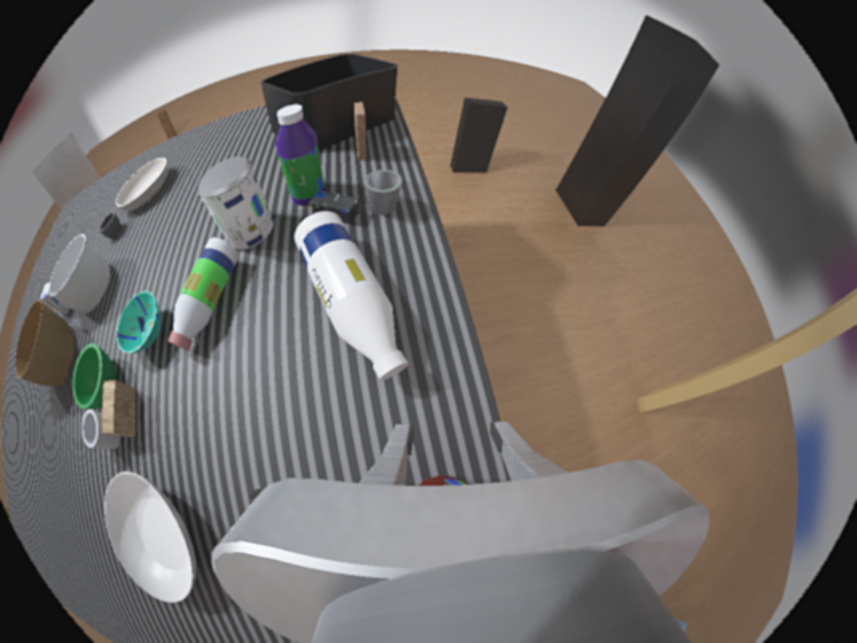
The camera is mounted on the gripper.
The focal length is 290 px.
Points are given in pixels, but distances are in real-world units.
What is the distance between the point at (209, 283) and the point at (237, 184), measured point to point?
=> around 11.9 centimeters
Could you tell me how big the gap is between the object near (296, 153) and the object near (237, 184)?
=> around 3.9 centimeters
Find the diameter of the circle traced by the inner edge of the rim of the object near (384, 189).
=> around 4.1 centimeters
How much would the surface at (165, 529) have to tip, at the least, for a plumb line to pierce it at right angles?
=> around 0 degrees
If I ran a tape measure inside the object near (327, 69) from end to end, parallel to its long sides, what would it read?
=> around 21.3 centimeters
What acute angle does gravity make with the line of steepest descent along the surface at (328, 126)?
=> around 0 degrees
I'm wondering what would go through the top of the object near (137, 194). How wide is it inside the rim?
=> around 14.2 centimeters
